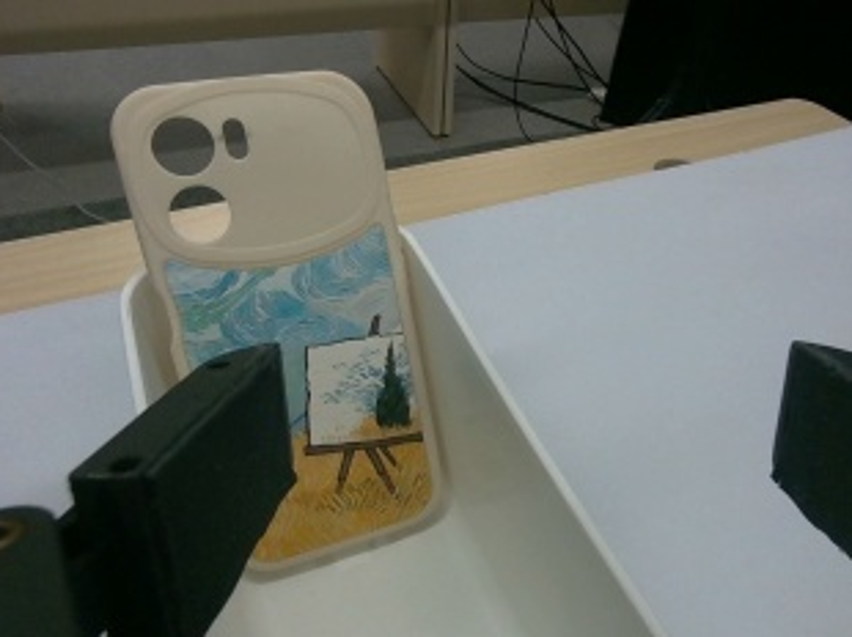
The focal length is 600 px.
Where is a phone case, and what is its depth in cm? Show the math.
Location: (295, 281)
Edge pixels: (229, 80), (355, 547)
Size in pixels = √((355 - 229)² + (547 - 80)²) = 484 px
Actual size ≈ 16.9 cm
Depth = focal length · actual size / size in pixels = 600 · 16.9 / 484 = 21.0 cm
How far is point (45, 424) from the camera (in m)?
0.26
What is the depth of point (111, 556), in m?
0.06
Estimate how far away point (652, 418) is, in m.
0.29
